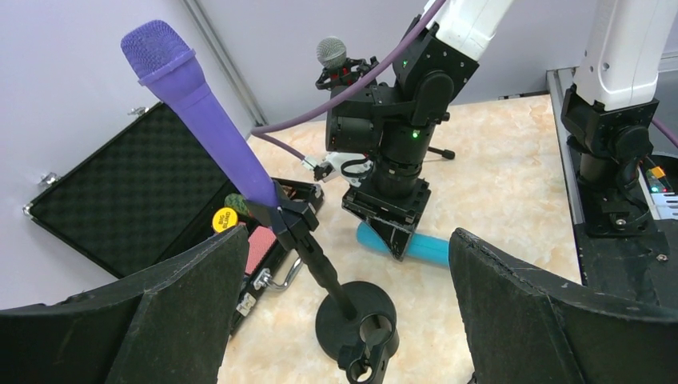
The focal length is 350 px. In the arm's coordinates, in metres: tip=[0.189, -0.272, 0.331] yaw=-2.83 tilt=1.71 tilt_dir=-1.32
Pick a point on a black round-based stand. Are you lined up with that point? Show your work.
Black round-based stand: pixel (337, 331)
Spot straight below the gripper: below the image
Error right in the image ~ -0.119 m
Error up in the image ~ 0.115 m
Image right, in the arm's axes = (cos(yaw), sin(yaw)) = (cos(-2.83), sin(-2.83)) = (-0.952, -0.307)
Image up, in the arm's axes = (-sin(yaw), cos(yaw)) = (0.307, -0.952)
Move = error right * image right + error up * image up = -0.119 * (-0.952, -0.307) + 0.115 * (0.307, -0.952) = (0.149, -0.073) m
New position = tip + move = (0.189, -0.272) + (0.149, -0.073) = (0.338, -0.345) m
Length of the move = sqrt(0.149**2 + (-0.073)**2) = 0.166 m
Lined up (within 0.02 m)? 0.166 >= 0.02, so no
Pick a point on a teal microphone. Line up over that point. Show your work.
Teal microphone: pixel (429, 248)
Spot straight below the gripper: below the image
Error right in the image ~ 0.019 m
Error up in the image ~ 0.201 m
Image right, in the arm's axes = (cos(yaw), sin(yaw)) = (cos(-2.83), sin(-2.83)) = (-0.952, -0.307)
Image up, in the arm's axes = (-sin(yaw), cos(yaw)) = (0.307, -0.952)
Move = error right * image right + error up * image up = 0.019 * (-0.952, -0.307) + 0.201 * (0.307, -0.952) = (0.044, -0.197) m
New position = tip + move = (0.189, -0.272) + (0.044, -0.197) = (0.233, -0.469) m
Length of the move = sqrt(0.044**2 + (-0.197)**2) = 0.202 m
Already lined up (within 0.02 m)? 0.202 >= 0.02, so no
